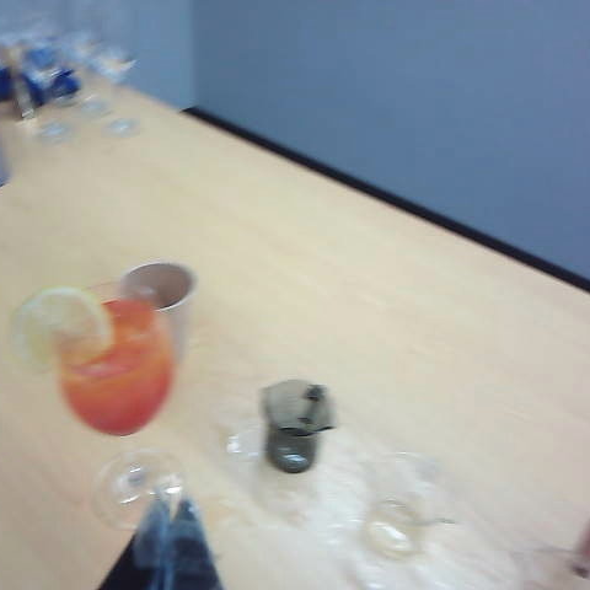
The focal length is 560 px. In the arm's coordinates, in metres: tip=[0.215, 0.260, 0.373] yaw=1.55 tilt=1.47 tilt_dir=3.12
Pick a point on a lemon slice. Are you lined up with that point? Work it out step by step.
Lemon slice: pixel (64, 325)
Spot straight below the gripper: below the image
Offset right in the image ≈ -0.095 m
Offset up in the image ≈ 0.209 m
Image right, in the arm's axes = (cos(yaw), sin(yaw)) = (cos(1.55), sin(1.55)) = (0.021, 1.000)
Image up, in the arm's axes = (-sin(yaw), cos(yaw)) = (-1.000, 0.021)
Move = offset right · image right + offset up · image up = -0.095 · (0.021, 1.000) + 0.209 · (-1.000, 0.021) = (-0.211, -0.091) m
Target = tip + move = (0.215, 0.260) + (-0.211, -0.091) = (0.004, 0.169) m
Distance to move = √((-0.211)² + (-0.091)²) = 0.230 m
Lined up (within 0.02 m)? 0.230 ≥ 0.02, so no
